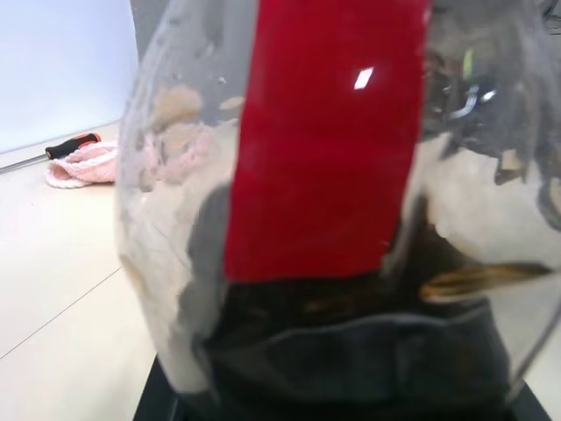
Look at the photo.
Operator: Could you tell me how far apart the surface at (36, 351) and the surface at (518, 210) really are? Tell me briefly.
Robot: The Euclidean distance from the surface at (36, 351) to the surface at (518, 210) measures 0.293 m.
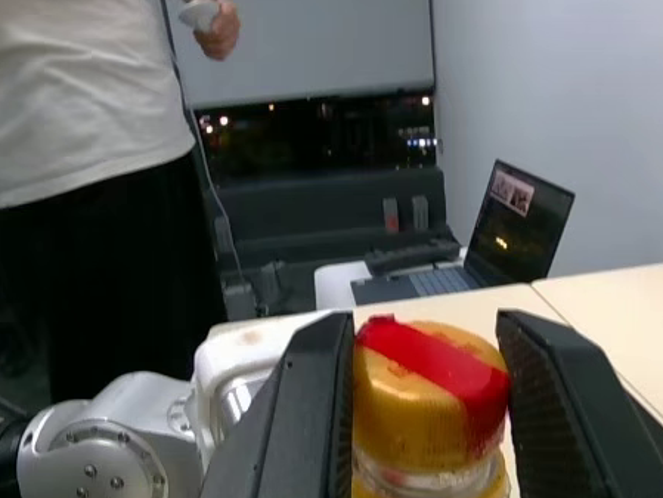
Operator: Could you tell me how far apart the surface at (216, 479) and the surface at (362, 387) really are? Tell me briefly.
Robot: The Euclidean distance from the surface at (216, 479) to the surface at (362, 387) measures 0.028 m.
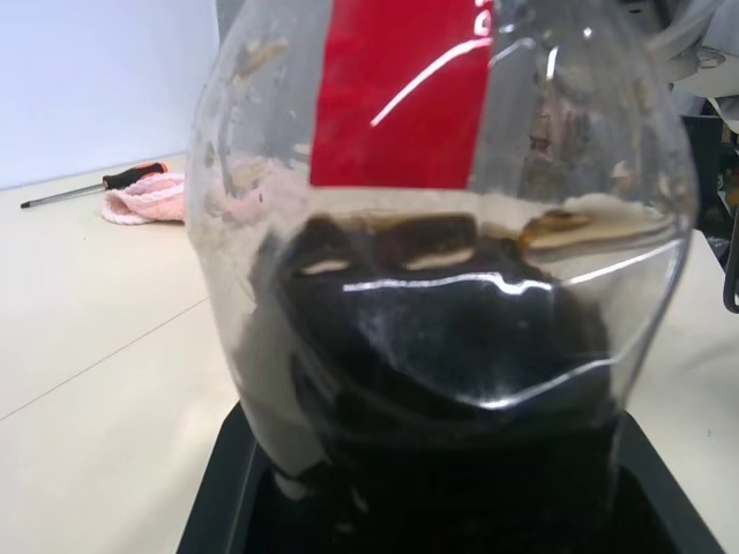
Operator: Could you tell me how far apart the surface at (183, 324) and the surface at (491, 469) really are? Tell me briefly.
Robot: The Euclidean distance from the surface at (183, 324) to the surface at (491, 469) measures 0.291 m.
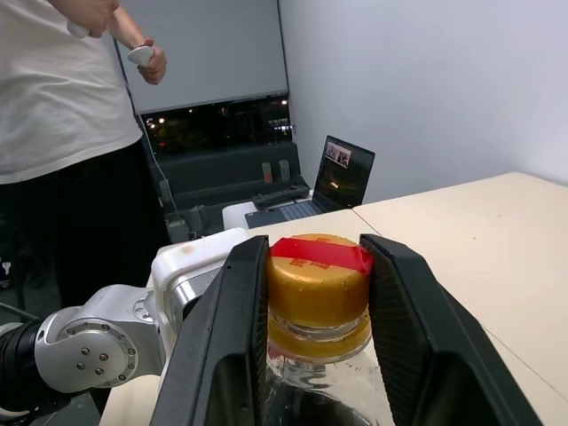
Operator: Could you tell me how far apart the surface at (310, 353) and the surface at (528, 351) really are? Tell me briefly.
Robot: The Euclidean distance from the surface at (310, 353) to the surface at (528, 351) measures 0.324 m.
